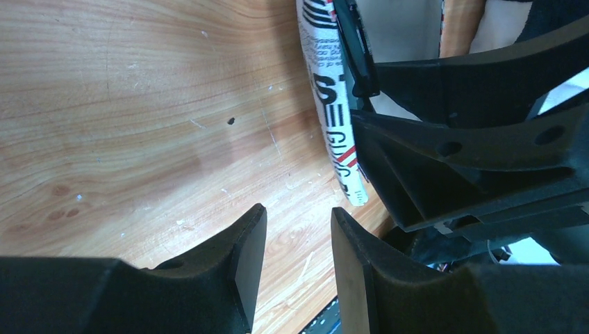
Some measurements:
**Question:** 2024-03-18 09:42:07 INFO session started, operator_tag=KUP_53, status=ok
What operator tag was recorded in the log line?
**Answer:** The operator tag recorded was KUP_53.

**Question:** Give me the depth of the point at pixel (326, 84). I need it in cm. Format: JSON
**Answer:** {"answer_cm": 13.6}

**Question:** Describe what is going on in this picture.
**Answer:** Two dark gripper fingers reach in from the bottom edge over a brown surface. On the right, black jaw-like parts of another device are next to a narrow white item with bold dark lettering. More cluttered objects are partly visible behind them.

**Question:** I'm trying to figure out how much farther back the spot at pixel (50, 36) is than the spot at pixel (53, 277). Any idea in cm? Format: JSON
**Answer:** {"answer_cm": 6.3}

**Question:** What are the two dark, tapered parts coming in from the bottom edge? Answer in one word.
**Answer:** Fingers

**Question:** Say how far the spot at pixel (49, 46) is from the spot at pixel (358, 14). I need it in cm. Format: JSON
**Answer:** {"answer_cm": 12.2}

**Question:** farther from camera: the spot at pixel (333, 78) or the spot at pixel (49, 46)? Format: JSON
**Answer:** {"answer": "spot at pixel (333, 78)"}

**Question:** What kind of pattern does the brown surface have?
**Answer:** It has a streaky wood grain pattern with a few small dark marks.

